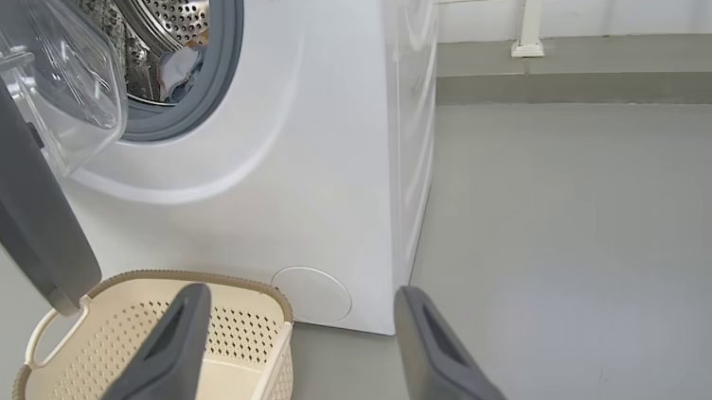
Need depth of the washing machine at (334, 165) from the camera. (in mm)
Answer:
roughly 450 mm
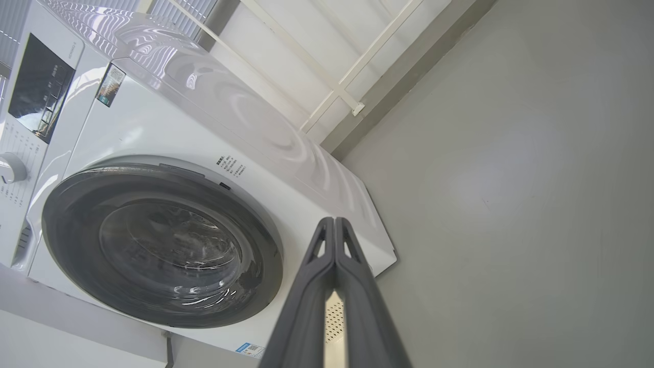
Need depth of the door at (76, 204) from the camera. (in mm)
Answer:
roughly 417 mm
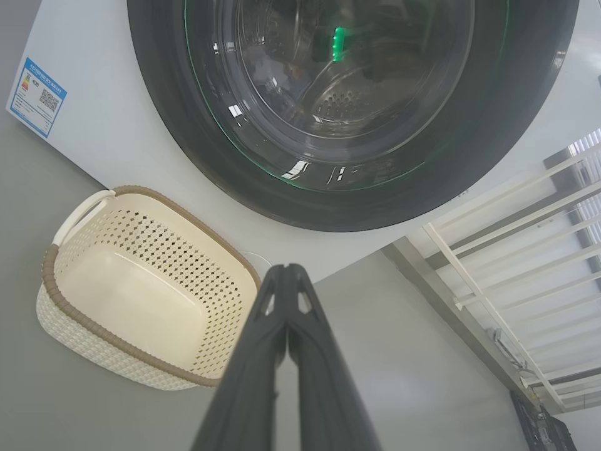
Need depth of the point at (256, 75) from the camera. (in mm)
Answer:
roughly 407 mm
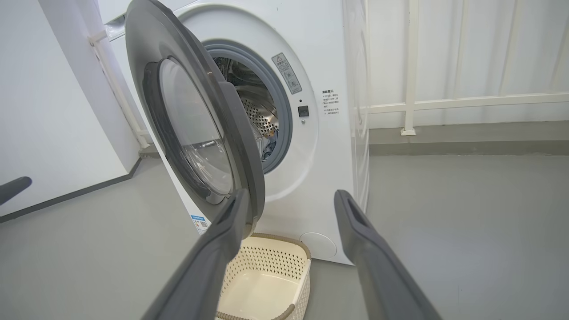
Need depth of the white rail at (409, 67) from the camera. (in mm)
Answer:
roughly 958 mm
